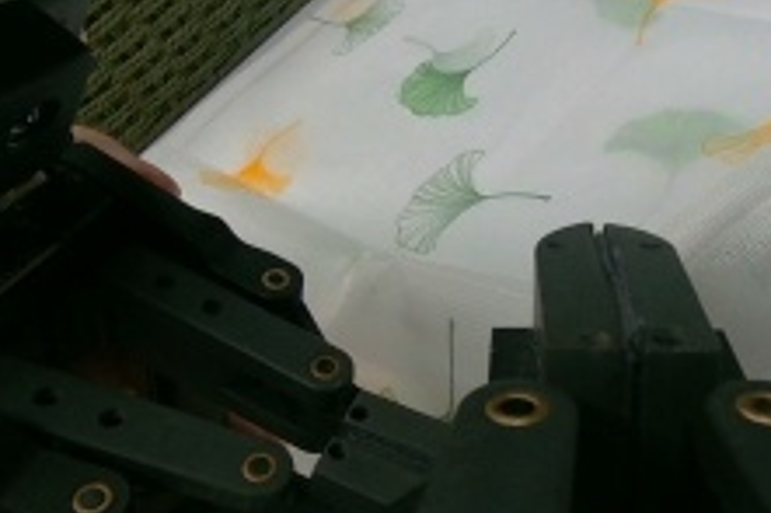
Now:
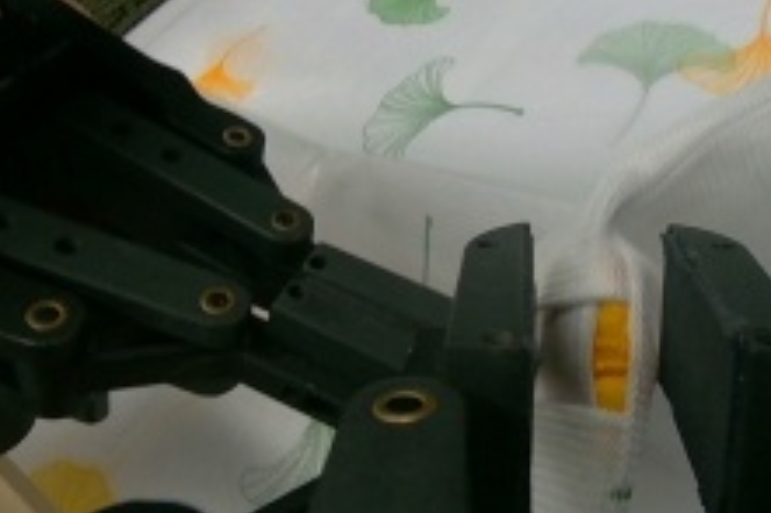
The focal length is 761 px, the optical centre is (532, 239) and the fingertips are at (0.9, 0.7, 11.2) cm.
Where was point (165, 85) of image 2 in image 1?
[204, 231]
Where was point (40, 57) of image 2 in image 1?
[83, 219]
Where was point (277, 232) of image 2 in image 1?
[317, 381]
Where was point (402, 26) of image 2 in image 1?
[433, 117]
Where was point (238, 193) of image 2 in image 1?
[278, 340]
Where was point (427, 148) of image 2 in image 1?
[458, 237]
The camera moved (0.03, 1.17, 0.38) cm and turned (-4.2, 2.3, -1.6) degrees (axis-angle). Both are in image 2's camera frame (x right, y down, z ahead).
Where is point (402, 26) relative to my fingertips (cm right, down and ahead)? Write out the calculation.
In image 1: (433, 117)
Lens distortion: small
Corrected for the turn = (433, 117) rotated by (4.2, -2.3, 1.6) degrees = (404, 55)
Parallax in y = 55 - 26 = 29 px
Pixels from centre = 55 - 239 = -184 px
Depth = (focal length × move down - pixels from centre × move ahead) / parallax = (761 × 1.17 - (-184) × 0.38) / 29 = (890.37 - (-69.92)) / 29 = 960.29 / 29 = 33.1 cm
Right of the camera = (x - centre x) × depth / focal length = (402 - 532) × 33.1 / 761 = -5.7 cm
Down from the camera = (y - centre y) × depth / focal length = (26 - 239) × 33.1 / 761 = -9.3 cm
Offset = (right, down, depth) - fingertips = (-5.7, -9.3, 33.1) - (0.9, 0.7, 11.2) = (-6.6, -10.0, 21.9) cm
Between the fingers? no
